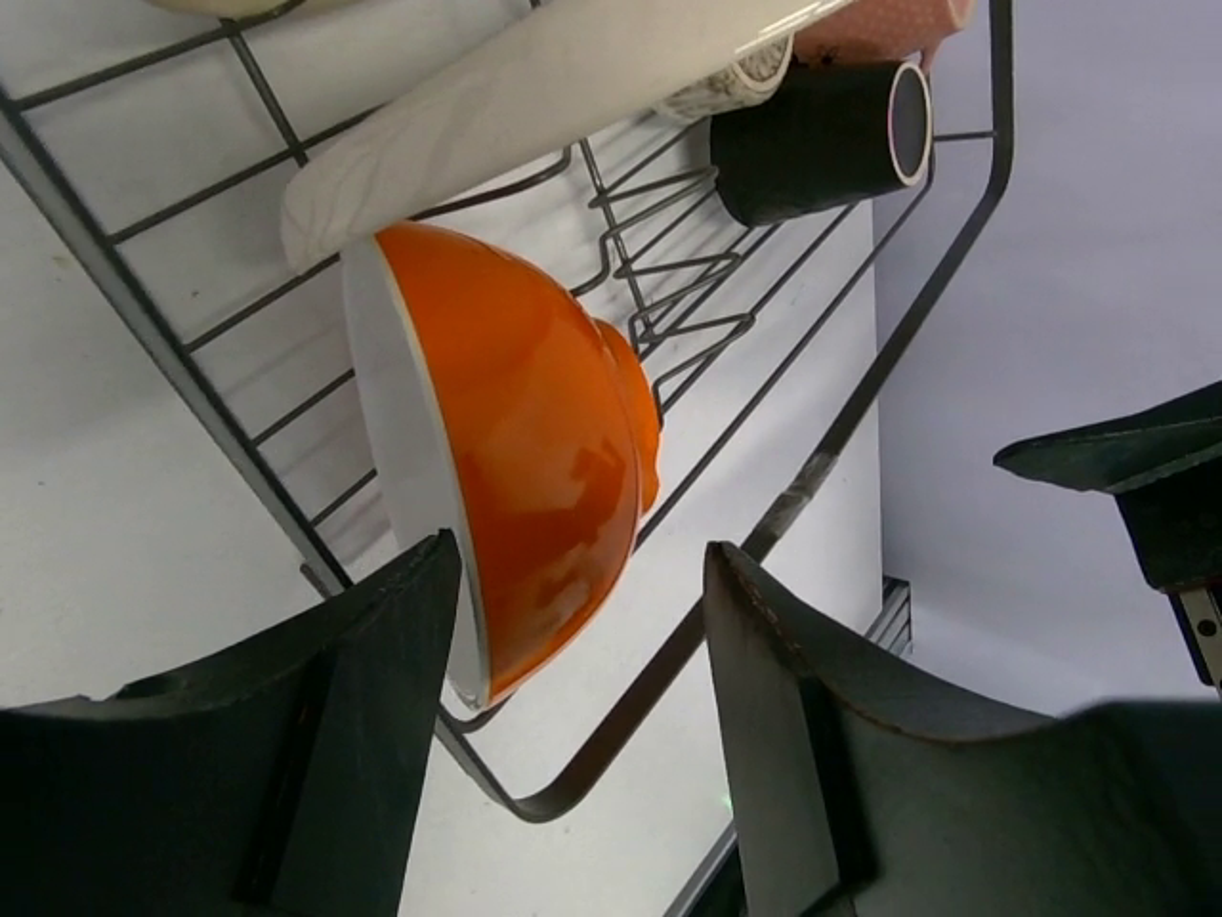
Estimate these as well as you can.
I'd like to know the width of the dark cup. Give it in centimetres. 6
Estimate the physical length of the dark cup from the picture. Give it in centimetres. 9
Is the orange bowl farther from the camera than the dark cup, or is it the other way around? dark cup
